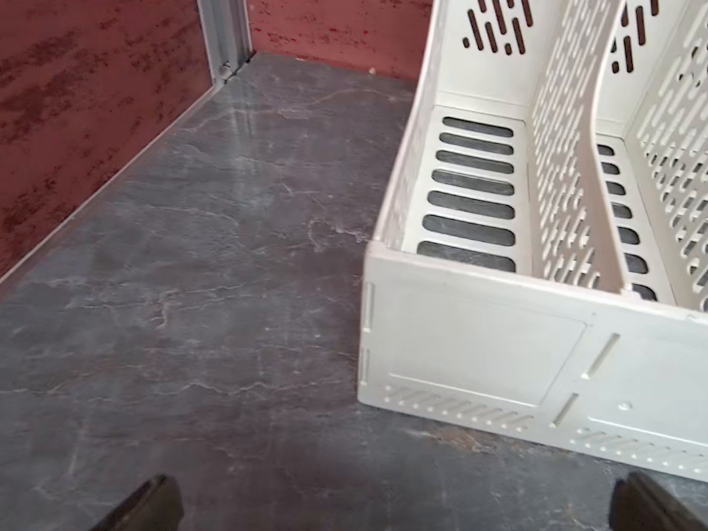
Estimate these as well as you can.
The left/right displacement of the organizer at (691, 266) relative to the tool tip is 0.16 m right.
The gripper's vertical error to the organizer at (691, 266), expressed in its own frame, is 0.03 m down.
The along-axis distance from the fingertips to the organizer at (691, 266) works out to 0.15 m.
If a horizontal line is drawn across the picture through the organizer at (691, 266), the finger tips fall below it.
